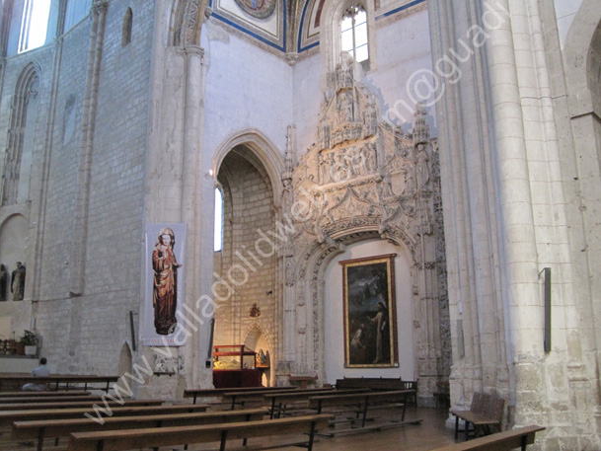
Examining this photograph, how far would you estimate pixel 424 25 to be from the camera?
16206 mm

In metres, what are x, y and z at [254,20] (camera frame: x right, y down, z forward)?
(-1.45, -6.43, 18.64)

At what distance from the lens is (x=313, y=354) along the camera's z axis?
16.8m

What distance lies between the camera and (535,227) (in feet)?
25.7

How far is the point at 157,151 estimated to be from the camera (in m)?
14.8

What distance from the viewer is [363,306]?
16423 mm

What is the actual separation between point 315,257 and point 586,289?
9997mm

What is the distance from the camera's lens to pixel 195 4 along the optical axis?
15.8 metres

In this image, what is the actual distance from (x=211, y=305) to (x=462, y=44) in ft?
28.9

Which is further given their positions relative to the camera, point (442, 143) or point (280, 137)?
point (280, 137)

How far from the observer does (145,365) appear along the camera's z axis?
45.1 feet

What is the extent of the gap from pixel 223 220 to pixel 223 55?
5492 millimetres

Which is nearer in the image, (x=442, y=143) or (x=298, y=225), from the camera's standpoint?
(x=442, y=143)

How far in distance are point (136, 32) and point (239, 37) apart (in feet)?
9.87

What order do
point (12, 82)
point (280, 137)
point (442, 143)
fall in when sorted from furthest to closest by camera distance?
point (12, 82), point (280, 137), point (442, 143)

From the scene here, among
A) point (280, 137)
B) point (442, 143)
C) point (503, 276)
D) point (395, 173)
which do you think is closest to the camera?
point (503, 276)

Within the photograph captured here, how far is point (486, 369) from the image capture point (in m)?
8.19

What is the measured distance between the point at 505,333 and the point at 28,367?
47.8 ft

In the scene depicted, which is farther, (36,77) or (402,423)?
(36,77)

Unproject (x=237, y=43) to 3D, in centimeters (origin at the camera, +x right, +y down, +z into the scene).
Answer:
(-190, -546, 1787)

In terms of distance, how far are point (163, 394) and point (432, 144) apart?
29.1ft

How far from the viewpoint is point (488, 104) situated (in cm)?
867

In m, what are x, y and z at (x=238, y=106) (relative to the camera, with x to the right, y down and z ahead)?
(-1.81, -3.48, 17.34)
